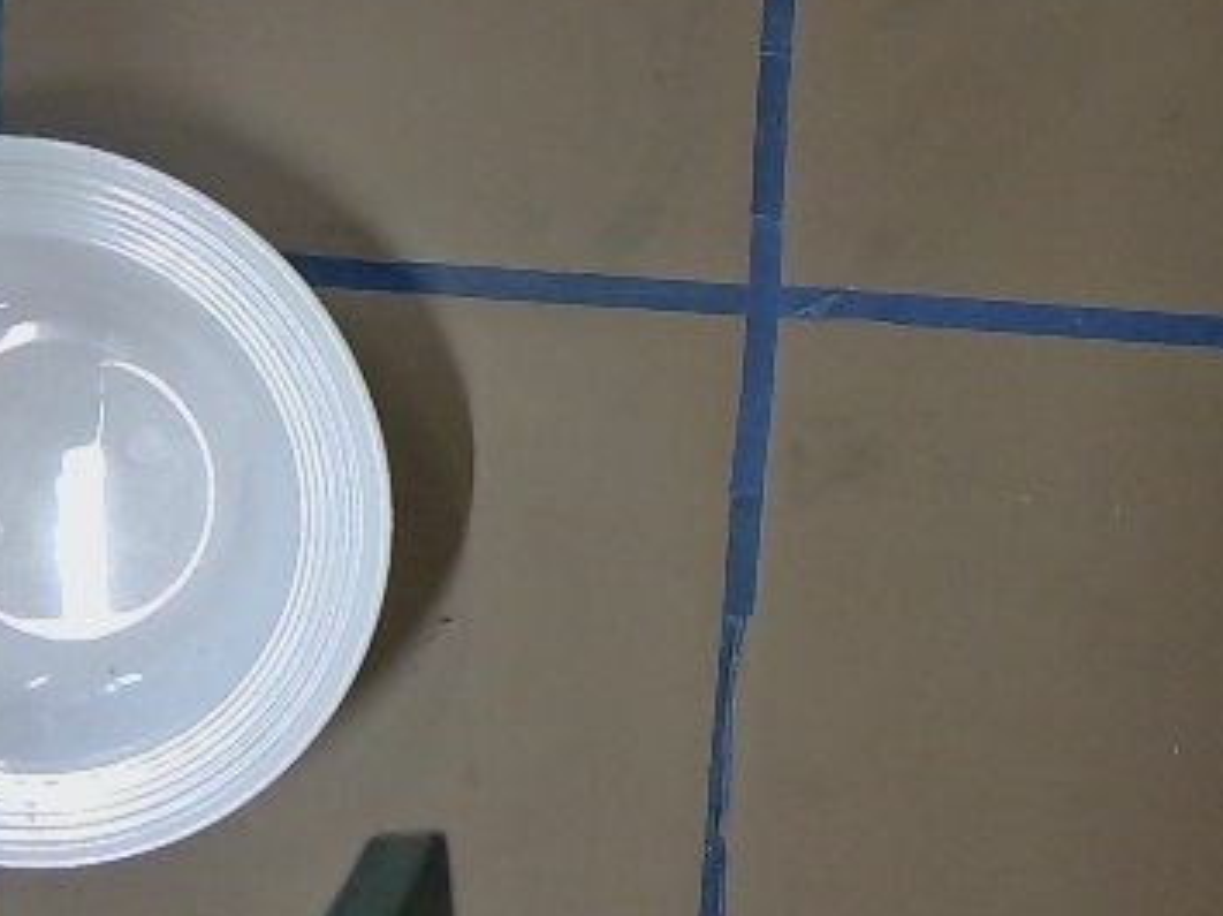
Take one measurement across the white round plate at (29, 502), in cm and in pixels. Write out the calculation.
Real size ≈ 22.2 cm
Opposite edges: (46, 139), (46, 865)
Size in pixels = 865 - 139 = 726 px
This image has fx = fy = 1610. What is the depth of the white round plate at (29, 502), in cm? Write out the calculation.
Distance = focal length * real size / size in pixels = 1610 * 22.2 / 726 = 49.2 cm
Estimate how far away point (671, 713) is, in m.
0.521
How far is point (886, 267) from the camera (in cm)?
50.7
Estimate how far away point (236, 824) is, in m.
0.524
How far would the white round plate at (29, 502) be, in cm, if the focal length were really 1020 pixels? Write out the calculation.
Distance = focal length * real size / size in pixels = 1020 * 22.2 / 726 = 31.2 cm
